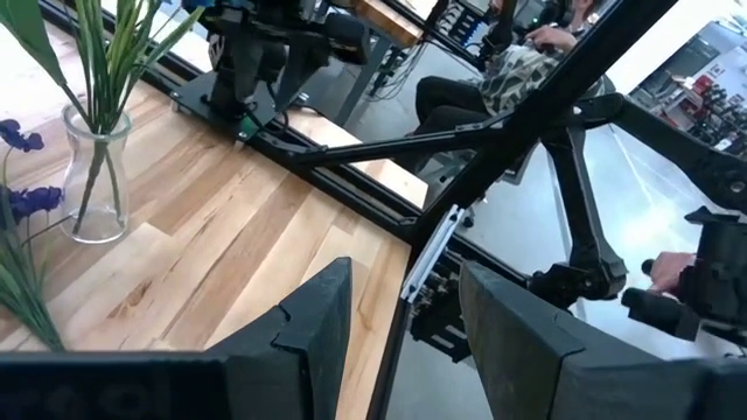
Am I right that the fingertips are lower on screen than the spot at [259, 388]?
no
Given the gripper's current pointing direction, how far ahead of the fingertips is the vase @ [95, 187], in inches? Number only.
9.1
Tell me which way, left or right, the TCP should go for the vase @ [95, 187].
left
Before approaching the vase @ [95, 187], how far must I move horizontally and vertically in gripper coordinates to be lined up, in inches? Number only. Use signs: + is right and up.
-10.5, -1.5
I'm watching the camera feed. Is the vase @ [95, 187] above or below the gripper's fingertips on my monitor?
above
